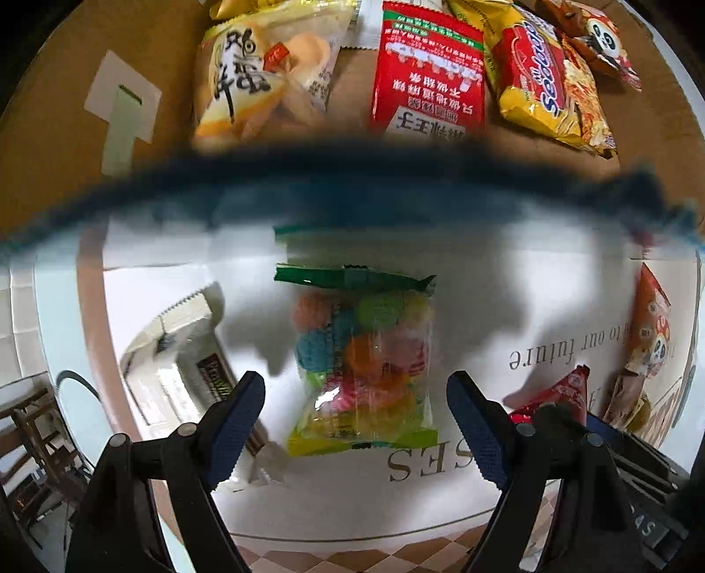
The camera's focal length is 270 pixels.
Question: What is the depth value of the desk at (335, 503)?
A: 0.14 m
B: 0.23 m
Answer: A

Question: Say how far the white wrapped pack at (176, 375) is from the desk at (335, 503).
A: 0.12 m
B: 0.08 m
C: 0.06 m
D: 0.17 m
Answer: A

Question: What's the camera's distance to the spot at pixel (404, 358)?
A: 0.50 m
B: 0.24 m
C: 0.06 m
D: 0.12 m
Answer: D

